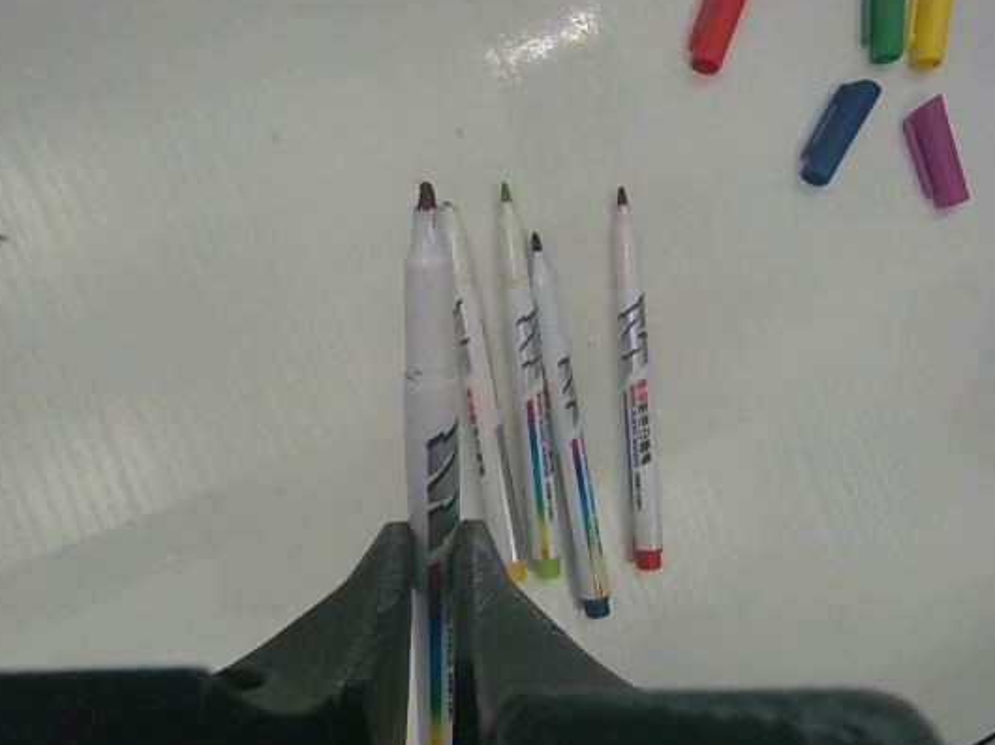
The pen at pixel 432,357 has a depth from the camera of 13 cm.
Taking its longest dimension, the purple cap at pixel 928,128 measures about 4 cm.
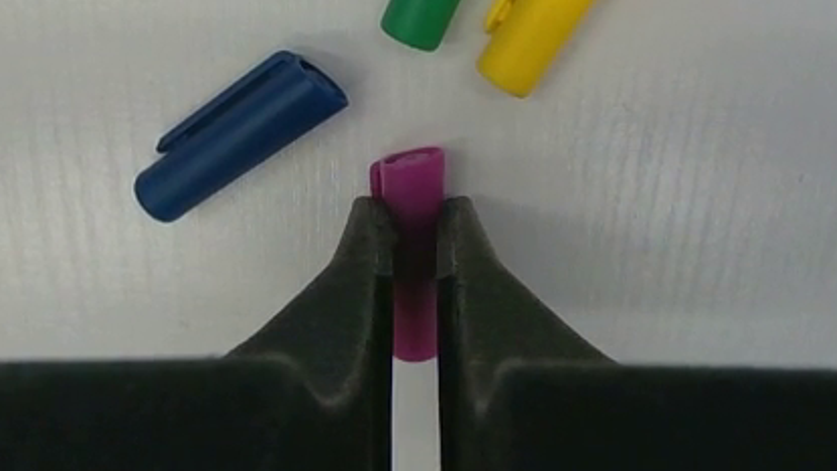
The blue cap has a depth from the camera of 14 cm.
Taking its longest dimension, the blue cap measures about 4 cm.
